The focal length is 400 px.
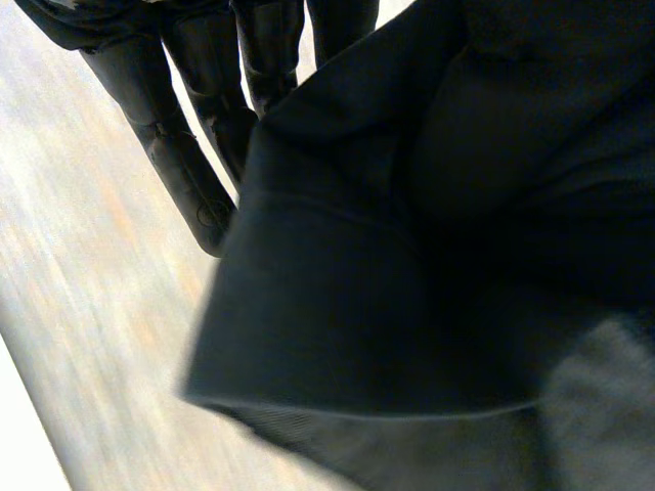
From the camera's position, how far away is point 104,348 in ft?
1.977

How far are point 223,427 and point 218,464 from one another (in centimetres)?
5.5

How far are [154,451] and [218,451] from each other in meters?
0.098

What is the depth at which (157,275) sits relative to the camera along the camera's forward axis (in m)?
0.598

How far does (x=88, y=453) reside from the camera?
0.602 meters

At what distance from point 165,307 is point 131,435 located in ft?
0.652

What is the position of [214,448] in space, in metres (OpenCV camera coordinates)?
(-0.169, 0.297, 0.593)

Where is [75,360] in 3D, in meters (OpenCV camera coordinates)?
(-0.386, 0.171, 0.607)

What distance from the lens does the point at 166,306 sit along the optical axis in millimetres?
598

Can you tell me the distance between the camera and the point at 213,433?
23.38 inches

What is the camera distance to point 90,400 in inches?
23.70

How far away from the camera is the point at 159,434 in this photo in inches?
23.45

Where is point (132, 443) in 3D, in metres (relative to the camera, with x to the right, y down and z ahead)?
(-0.294, 0.292, 0.597)

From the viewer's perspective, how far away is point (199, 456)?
592 mm

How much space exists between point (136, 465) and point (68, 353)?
0.199 metres

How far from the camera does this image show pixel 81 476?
1.975ft

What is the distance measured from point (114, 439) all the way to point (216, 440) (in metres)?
0.156
